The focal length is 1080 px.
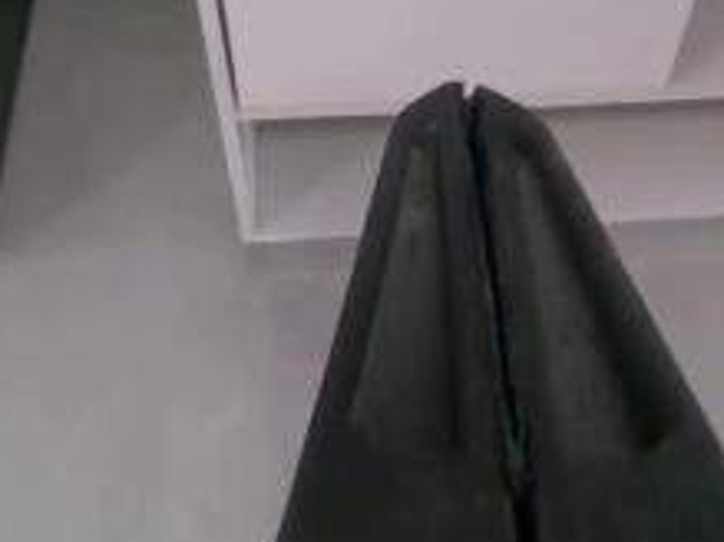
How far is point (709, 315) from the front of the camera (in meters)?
0.682

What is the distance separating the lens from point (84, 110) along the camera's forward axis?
766 millimetres

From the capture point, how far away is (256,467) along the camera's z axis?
62.9cm

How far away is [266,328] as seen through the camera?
67.7 centimetres

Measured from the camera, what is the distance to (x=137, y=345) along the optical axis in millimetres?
671

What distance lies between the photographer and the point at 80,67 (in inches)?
31.11

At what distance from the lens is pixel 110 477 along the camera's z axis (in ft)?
2.059

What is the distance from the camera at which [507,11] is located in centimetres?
54.2

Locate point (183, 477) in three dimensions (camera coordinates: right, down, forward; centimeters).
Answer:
(-10.1, 11.7, 62.7)

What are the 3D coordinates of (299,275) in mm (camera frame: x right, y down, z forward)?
(-40, 2, 696)

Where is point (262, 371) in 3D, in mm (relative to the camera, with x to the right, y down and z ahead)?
(-60, 60, 662)

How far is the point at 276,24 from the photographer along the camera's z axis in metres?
0.536
